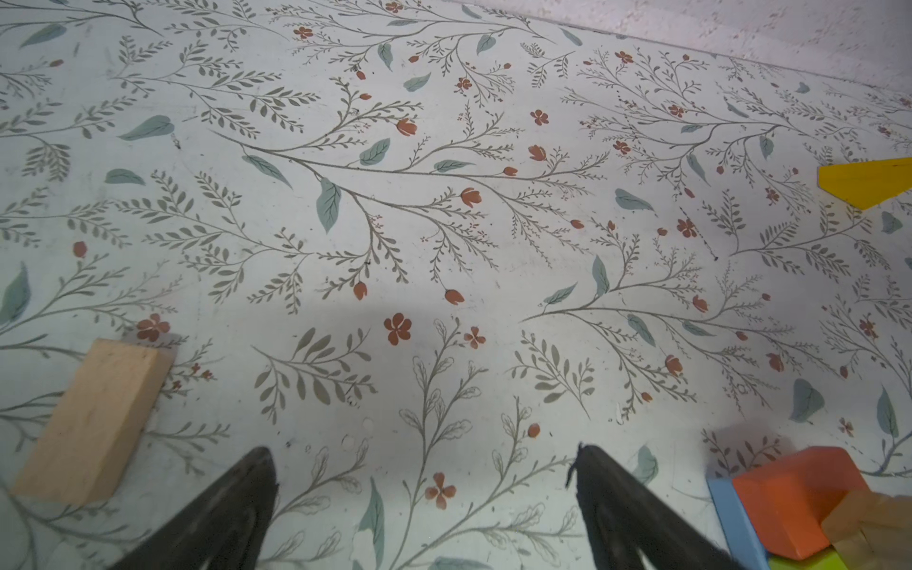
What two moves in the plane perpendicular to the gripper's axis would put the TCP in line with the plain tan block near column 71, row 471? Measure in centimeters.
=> left 14.3, down 3.5
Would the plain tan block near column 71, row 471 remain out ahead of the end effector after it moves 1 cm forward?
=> yes
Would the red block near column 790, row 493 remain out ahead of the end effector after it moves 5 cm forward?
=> no
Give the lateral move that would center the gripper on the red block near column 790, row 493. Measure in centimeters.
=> right 17.2
